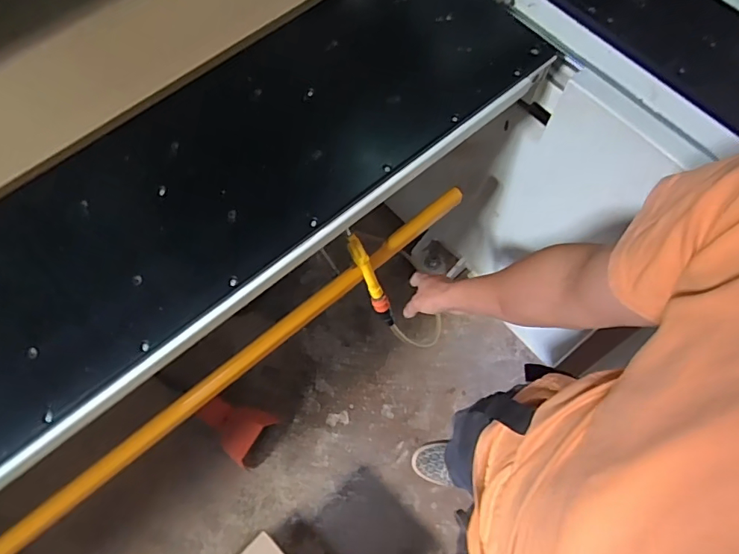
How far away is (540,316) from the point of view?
22.81 inches

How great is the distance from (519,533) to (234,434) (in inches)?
43.04

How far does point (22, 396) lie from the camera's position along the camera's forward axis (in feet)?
1.822

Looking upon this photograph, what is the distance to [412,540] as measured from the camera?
137.3 centimetres

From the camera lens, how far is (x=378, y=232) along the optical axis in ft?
4.607

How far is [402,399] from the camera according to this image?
1.491 metres

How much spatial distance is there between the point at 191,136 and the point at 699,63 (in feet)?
2.390

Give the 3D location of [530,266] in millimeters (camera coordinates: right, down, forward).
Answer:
(197, -13, 598)

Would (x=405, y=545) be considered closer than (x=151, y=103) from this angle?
No

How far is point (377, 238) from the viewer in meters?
1.412

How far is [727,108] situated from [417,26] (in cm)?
46.0

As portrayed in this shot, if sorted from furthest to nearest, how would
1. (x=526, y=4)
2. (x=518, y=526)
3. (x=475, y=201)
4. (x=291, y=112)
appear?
(x=475, y=201) > (x=526, y=4) > (x=291, y=112) > (x=518, y=526)

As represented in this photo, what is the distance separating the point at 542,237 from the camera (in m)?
1.010

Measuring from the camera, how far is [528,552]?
1.423ft

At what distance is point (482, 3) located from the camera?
29.99 inches

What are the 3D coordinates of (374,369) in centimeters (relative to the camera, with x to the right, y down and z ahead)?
(1.5, 29.5, 154.8)

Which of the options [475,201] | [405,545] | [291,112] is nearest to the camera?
[291,112]

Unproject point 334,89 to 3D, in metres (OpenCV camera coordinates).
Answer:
(-0.051, -0.271, 0.703)

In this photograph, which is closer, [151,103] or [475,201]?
[151,103]

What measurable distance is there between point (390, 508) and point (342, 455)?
202 millimetres

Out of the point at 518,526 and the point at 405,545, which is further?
the point at 405,545

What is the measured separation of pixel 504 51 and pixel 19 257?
72.0 cm

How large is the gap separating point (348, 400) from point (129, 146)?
40.49 inches
